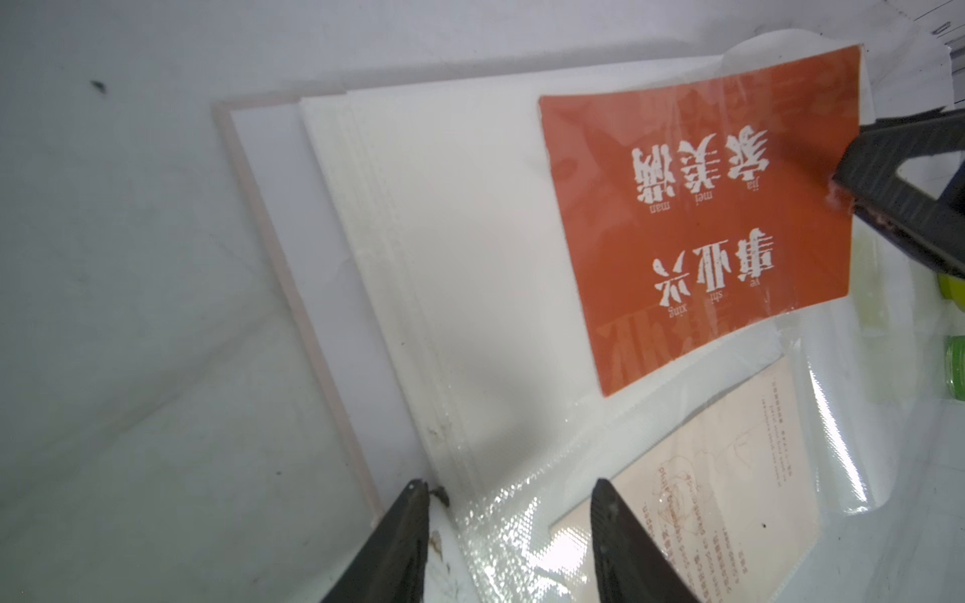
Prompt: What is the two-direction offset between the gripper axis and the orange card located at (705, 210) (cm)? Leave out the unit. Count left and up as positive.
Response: -8.3, 5.7

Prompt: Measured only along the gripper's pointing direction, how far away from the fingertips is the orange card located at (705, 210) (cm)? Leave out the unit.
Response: 7.5

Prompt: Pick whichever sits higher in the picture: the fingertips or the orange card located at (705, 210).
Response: the orange card located at (705, 210)

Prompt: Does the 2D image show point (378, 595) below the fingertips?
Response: yes

